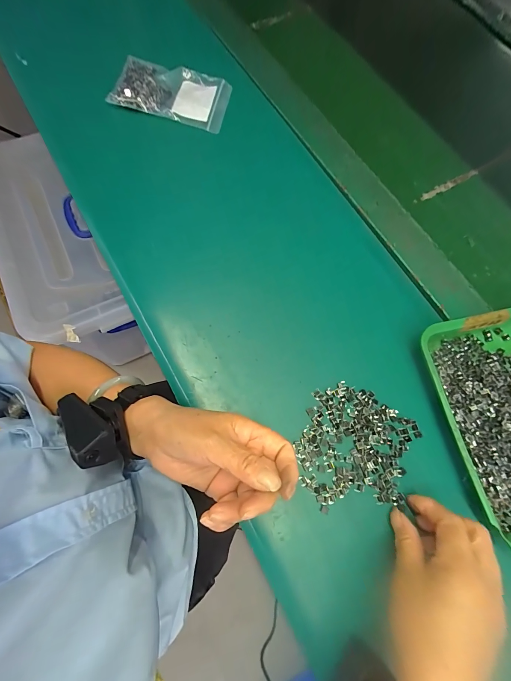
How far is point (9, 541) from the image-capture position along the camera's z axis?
6.55 inches

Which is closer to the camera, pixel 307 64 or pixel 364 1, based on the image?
pixel 307 64

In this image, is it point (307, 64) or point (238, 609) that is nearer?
point (307, 64)

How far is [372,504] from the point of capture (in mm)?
261

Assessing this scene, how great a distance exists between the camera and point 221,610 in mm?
815

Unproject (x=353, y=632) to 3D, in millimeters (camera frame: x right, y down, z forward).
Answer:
(81, 241, 225)

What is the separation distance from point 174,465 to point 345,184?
1.296 ft

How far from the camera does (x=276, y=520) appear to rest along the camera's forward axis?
0.829 ft

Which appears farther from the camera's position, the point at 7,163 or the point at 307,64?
the point at 7,163

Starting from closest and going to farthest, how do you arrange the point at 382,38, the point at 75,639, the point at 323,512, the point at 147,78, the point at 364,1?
the point at 75,639 → the point at 323,512 → the point at 147,78 → the point at 364,1 → the point at 382,38

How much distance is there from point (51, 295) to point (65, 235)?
0.203 meters

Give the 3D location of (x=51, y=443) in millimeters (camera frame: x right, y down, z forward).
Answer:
(-163, 84, 228)

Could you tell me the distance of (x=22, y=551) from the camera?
0.168 metres

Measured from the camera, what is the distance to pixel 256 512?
0.671 ft

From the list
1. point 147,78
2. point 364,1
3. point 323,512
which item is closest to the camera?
point 323,512

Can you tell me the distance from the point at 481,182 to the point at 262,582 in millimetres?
1077

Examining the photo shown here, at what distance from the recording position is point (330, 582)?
0.797ft

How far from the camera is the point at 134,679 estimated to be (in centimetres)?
19.2

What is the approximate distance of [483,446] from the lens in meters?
0.267

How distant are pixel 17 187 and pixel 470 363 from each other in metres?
1.116

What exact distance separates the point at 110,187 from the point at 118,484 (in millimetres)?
575

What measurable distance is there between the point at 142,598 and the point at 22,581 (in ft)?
0.327

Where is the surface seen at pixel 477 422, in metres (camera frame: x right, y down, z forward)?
(0.213, 0.080, 0.273)
